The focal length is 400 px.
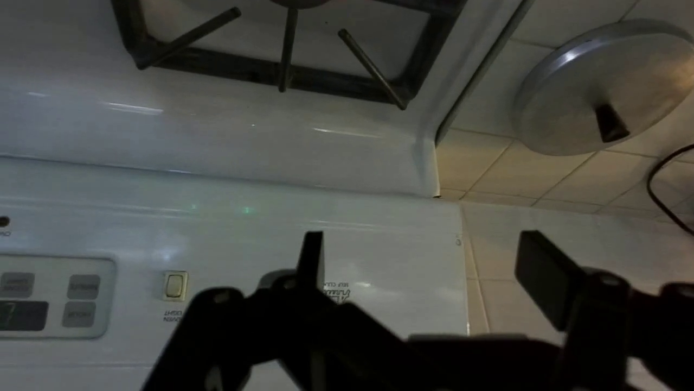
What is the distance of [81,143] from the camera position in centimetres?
35.1

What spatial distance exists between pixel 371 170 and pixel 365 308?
15.5 centimetres

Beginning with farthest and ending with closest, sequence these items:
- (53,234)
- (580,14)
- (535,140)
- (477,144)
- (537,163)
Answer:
(537,163), (477,144), (535,140), (580,14), (53,234)

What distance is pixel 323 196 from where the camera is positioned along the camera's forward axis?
33.1 centimetres

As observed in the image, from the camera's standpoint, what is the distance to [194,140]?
1.243 ft

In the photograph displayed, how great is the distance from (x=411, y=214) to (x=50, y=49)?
1.100 feet

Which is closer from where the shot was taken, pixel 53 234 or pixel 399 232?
pixel 53 234

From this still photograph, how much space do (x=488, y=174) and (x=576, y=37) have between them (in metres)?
0.20

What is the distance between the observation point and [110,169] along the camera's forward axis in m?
0.30

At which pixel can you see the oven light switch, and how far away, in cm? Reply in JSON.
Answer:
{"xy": [174, 287], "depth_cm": 28.5}

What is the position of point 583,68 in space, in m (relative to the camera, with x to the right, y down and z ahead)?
(0.202, -0.112, 0.344)

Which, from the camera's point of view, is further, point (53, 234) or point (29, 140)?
point (29, 140)

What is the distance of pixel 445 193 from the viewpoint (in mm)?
539

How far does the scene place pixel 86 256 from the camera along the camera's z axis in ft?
0.91

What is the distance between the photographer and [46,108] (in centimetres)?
35.2

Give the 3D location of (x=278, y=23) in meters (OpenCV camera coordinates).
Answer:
(-0.059, -0.146, 0.332)

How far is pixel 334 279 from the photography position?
12.31 inches

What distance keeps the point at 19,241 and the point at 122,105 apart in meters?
0.15
